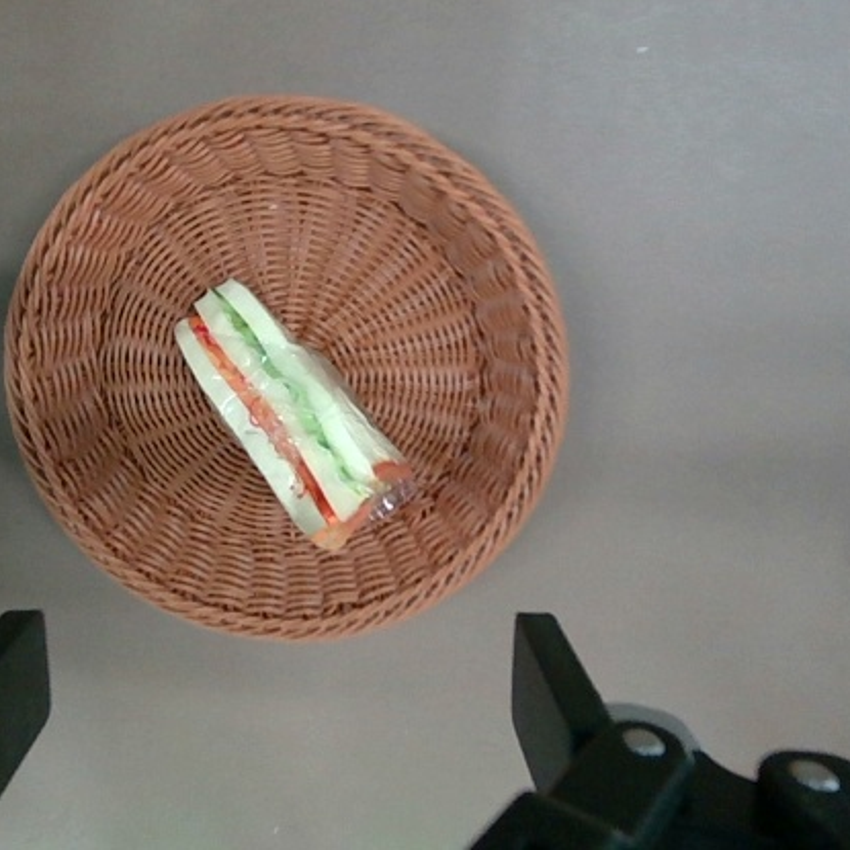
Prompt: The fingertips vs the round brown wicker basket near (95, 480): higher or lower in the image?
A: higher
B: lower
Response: B

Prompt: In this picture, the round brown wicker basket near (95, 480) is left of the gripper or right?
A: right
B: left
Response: B

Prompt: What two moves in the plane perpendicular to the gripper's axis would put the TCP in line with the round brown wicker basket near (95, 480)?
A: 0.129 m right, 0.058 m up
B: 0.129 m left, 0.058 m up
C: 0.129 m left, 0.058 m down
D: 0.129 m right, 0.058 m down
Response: C

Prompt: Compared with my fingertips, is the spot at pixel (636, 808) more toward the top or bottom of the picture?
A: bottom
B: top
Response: A

